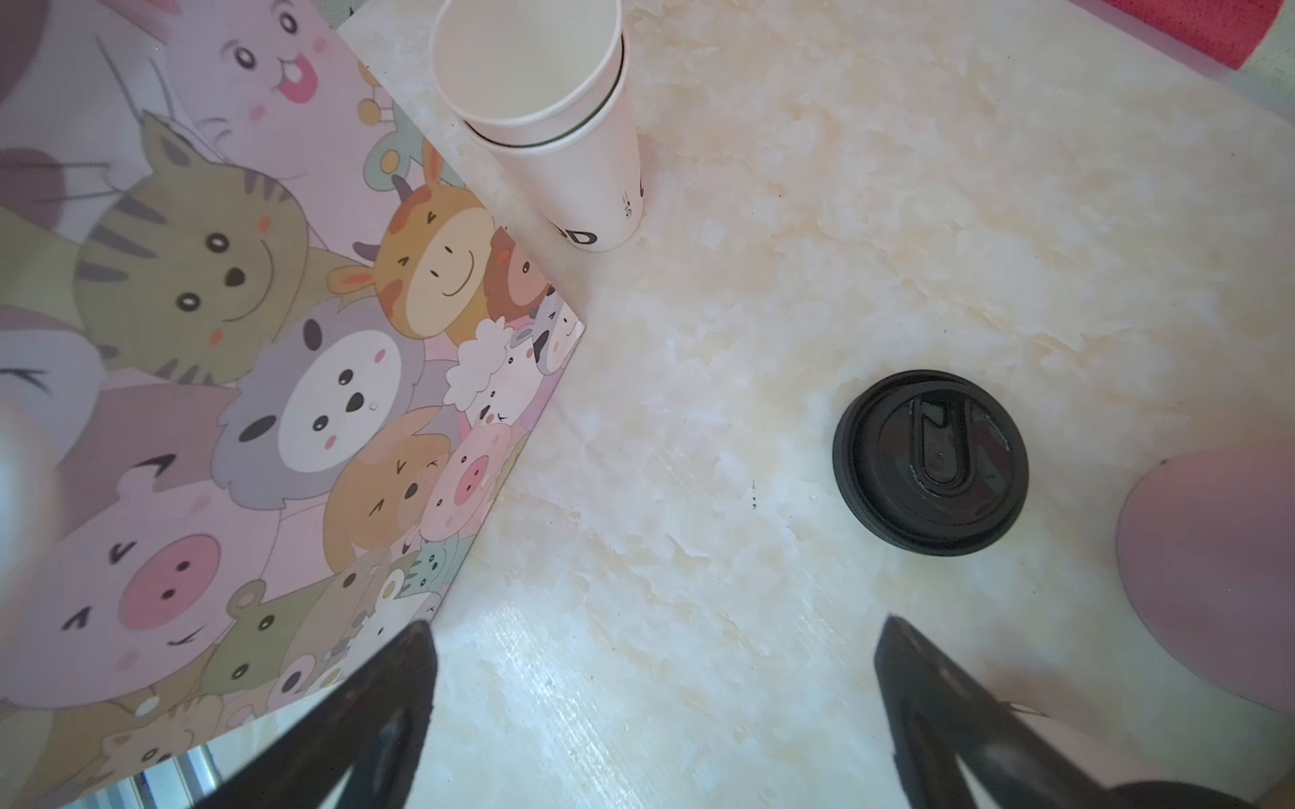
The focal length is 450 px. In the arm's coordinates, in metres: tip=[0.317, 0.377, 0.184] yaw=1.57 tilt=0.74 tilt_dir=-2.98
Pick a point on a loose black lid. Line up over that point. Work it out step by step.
Loose black lid: pixel (931, 462)
Where the gripper would land: (696, 570)
Gap right in the image ~ 0.119 m
Gap up in the image ~ 0.051 m
Image right, in the arm's axes = (cos(yaw), sin(yaw)) = (cos(1.57), sin(1.57)) = (0.001, 1.000)
Image up, in the arm's axes = (-sin(yaw), cos(yaw)) = (-1.000, 0.001)
Move = gap right * image right + gap up * image up = 0.119 * (0.001, 1.000) + 0.051 * (-1.000, 0.001) = (-0.051, 0.119) m
New position = tip + move = (0.317, 0.377) + (-0.051, 0.119) = (0.266, 0.496) m
Distance to move = sqrt((-0.051)**2 + 0.119**2) = 0.129 m
Already lined up (within 0.02 m)? 0.129 >= 0.02, so no
